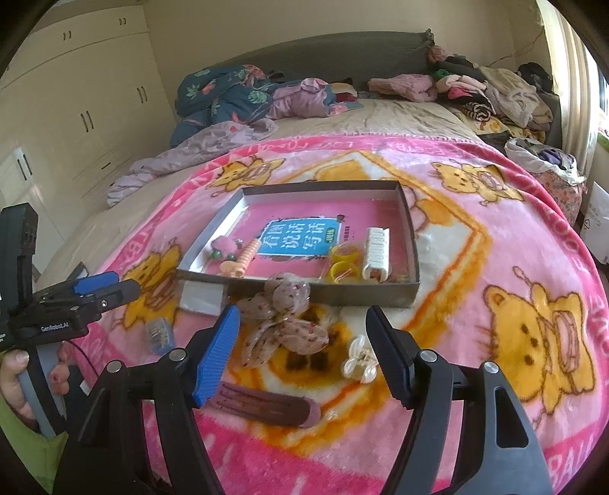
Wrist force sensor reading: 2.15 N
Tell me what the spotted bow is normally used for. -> It is normally worn to hold or decorate hair.
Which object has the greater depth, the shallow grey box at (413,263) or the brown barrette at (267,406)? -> The shallow grey box
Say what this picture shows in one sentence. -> A gripper is held over a bed with a pink bear-patterned blanket, where a shallow box and several hair accessories are laid out.
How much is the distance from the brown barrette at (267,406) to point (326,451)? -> 7.1 centimetres
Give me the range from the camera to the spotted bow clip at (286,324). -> 21.7 centimetres
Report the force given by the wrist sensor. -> 2.15 N
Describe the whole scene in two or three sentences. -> A bedroom is seen past the black jaws of a gripper, with a shallow box and small accessories on a pink blanket covering the bed. Rumpled bedding and piles of clothes lie toward the far end of the bed, near a dark headboard. White cupboards line the left side, and a pale curtain hangs on the right.
